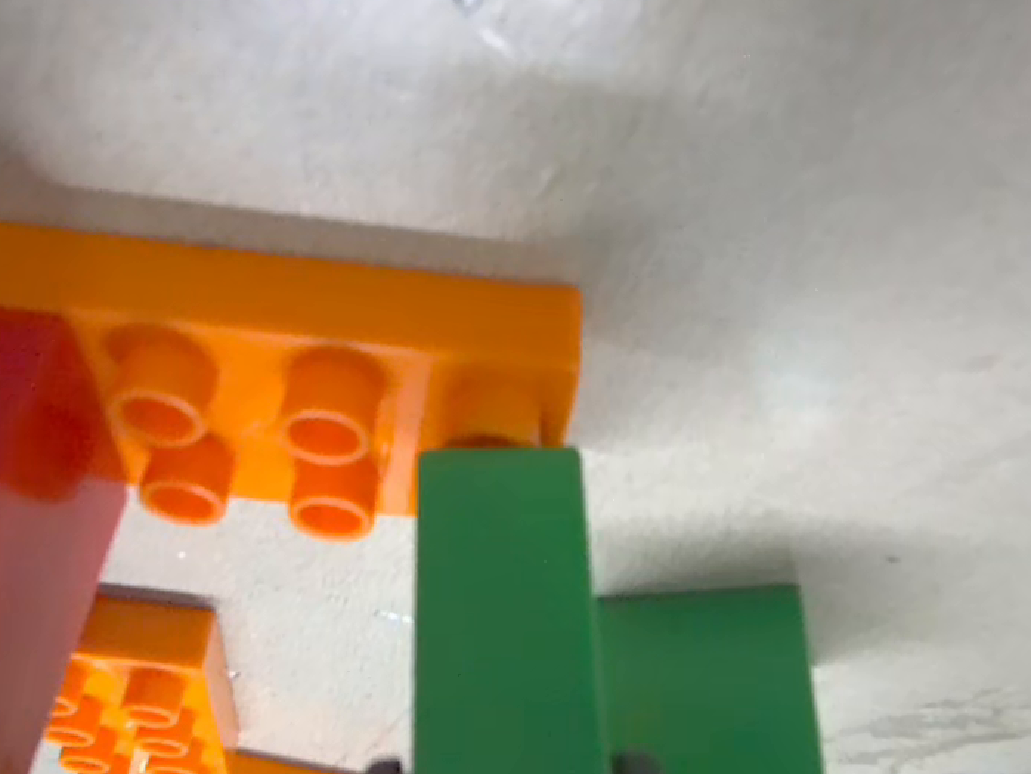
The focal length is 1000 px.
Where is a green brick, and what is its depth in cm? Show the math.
Location: (510, 692)
Edges: (413, 755), (609, 757)
Apparent size = √((609 - 413)² + (757 - 755)²) = 196 px
Real size ≈ 1.5 cm
Depth = focal length × real size / apparent size = 1000 × 1.5 / 196 = 7.7 cm
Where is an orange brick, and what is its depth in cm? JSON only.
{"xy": [269, 305], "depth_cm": 9.7}
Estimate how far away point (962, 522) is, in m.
0.132
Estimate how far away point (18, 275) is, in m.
0.097
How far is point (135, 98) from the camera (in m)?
0.086
